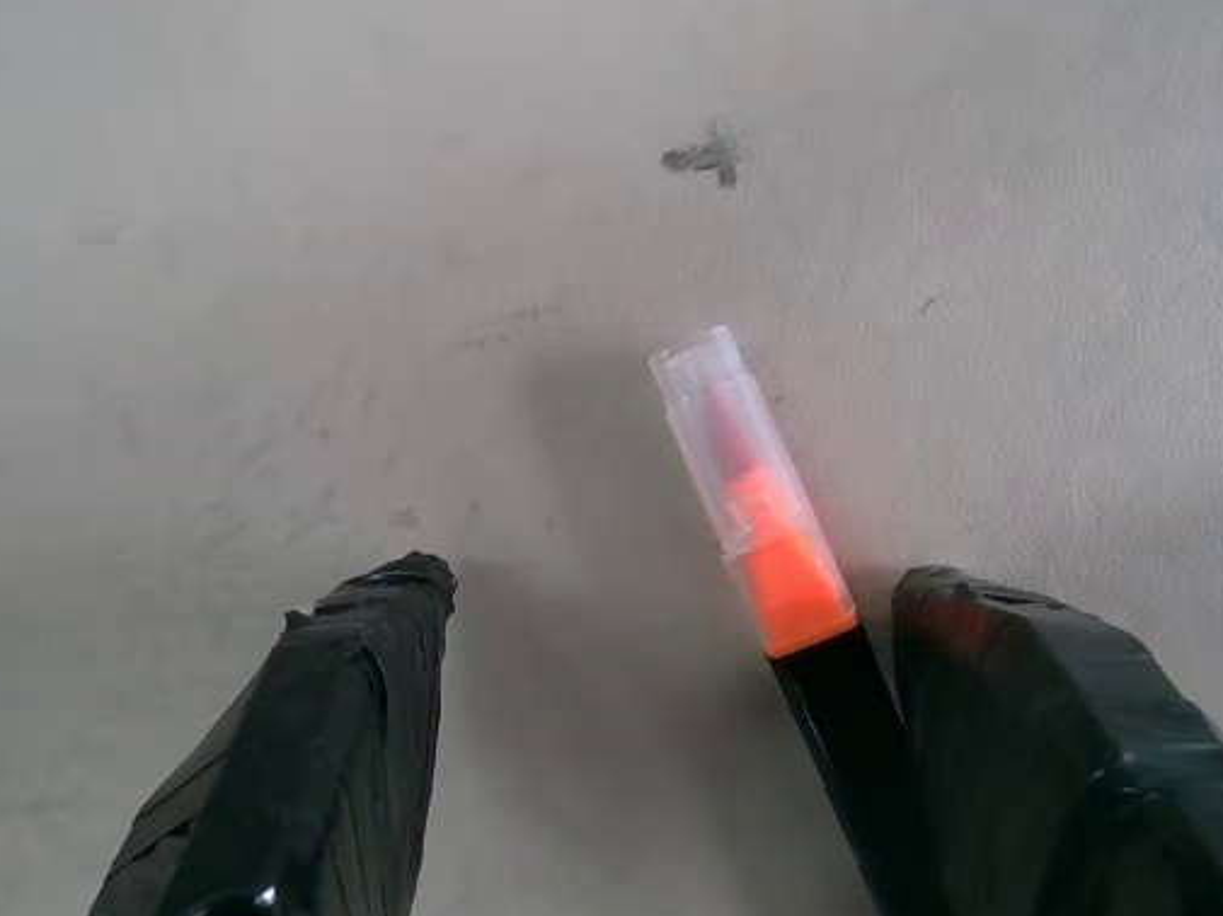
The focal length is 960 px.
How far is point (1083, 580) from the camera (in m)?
0.096
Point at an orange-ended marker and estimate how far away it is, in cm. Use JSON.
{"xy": [778, 553], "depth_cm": 9.6}
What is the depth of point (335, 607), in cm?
9.4
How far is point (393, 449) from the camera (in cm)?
11.0
